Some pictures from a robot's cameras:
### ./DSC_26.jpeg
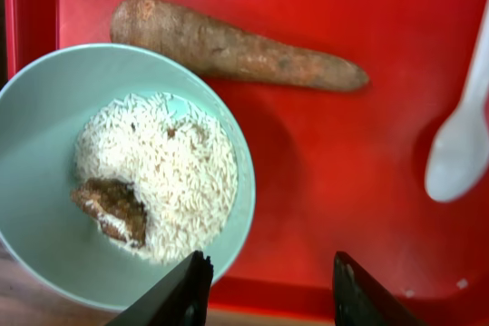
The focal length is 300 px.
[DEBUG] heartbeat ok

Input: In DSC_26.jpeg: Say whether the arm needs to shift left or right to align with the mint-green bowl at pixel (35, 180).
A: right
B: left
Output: B
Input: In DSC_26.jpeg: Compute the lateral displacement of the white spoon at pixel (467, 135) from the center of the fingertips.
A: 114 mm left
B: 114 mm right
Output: B
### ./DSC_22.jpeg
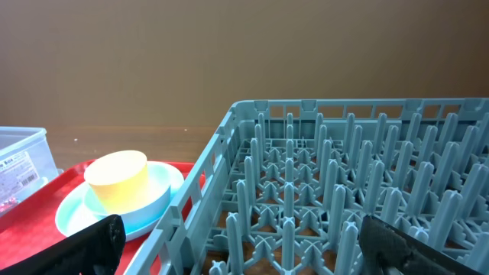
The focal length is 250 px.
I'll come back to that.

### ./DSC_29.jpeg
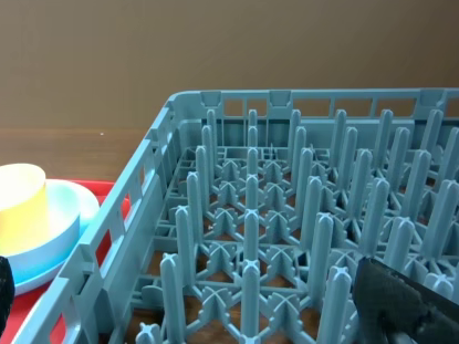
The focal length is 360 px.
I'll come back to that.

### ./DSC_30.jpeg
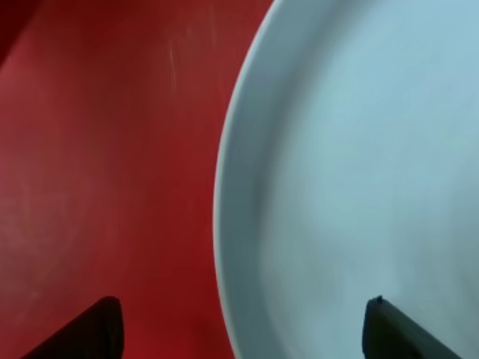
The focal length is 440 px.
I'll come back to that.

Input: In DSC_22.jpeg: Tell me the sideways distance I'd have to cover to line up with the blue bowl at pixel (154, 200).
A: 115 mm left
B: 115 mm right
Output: A
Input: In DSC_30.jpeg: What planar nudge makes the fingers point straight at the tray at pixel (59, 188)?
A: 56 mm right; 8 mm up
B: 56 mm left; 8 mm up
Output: B
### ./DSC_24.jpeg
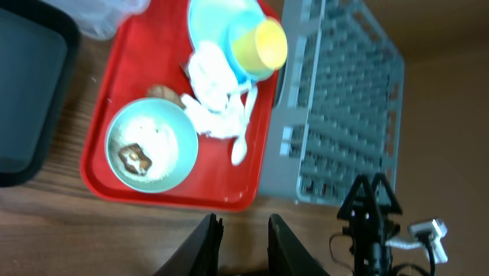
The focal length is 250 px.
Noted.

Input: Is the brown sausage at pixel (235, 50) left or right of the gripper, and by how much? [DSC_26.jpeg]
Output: 16 mm left
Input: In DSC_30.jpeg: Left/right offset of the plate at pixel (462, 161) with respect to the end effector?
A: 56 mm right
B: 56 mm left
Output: A
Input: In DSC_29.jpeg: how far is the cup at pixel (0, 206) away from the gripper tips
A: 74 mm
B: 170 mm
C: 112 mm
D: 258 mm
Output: D
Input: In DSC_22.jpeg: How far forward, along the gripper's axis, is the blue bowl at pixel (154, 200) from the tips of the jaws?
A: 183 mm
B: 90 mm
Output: A
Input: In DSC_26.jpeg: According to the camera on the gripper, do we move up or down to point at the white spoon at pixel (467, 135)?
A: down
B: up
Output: B
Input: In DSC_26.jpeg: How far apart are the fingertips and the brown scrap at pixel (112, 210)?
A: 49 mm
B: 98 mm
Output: B
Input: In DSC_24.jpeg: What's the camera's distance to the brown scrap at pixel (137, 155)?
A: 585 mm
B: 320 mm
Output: B
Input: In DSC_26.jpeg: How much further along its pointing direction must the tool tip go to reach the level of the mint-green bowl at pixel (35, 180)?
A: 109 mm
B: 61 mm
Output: B
